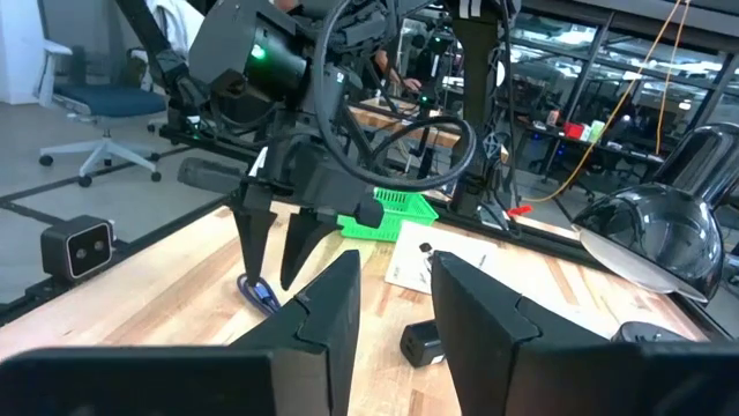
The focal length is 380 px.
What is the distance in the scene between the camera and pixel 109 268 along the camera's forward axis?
14.84 inches

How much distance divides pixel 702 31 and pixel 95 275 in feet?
17.308

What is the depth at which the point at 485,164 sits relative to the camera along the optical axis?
2.132 feet

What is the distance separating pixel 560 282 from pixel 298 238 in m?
0.445

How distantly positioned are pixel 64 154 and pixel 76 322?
9.841 feet

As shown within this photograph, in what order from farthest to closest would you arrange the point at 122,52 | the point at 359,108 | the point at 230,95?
the point at 122,52
the point at 359,108
the point at 230,95

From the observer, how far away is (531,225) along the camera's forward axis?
76.3 centimetres

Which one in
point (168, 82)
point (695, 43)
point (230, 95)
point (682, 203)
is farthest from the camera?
point (695, 43)

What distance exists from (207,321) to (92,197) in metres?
2.351

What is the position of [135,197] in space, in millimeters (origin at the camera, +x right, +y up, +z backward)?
(-1418, 50, -2295)

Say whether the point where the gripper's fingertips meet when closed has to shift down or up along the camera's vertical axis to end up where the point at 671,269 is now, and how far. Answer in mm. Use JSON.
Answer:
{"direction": "down", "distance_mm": 37}

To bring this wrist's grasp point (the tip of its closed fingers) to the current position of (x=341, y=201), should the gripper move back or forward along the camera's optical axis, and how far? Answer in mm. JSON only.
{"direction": "forward", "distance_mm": 186}

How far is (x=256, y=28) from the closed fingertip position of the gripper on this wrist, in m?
0.228

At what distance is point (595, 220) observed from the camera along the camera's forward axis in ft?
1.190

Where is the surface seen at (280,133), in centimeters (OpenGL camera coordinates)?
(-7.3, 6.0, -31.5)

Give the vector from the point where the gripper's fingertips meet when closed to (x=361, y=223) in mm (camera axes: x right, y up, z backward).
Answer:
(-15, 1, -254)

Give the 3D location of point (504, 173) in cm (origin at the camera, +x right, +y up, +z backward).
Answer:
(24.7, 5.7, -67.8)

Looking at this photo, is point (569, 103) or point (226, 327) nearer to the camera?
point (226, 327)

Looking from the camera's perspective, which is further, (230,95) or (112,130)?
(112,130)

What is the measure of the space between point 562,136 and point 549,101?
0.634 m

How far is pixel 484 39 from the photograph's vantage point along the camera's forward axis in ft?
1.626

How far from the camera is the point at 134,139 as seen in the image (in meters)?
3.117

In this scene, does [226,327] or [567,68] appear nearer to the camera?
[226,327]

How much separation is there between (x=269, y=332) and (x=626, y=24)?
5.193 meters

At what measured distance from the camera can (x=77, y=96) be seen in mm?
2247

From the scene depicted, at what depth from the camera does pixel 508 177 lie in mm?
694

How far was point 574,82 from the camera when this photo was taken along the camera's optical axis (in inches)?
165.27
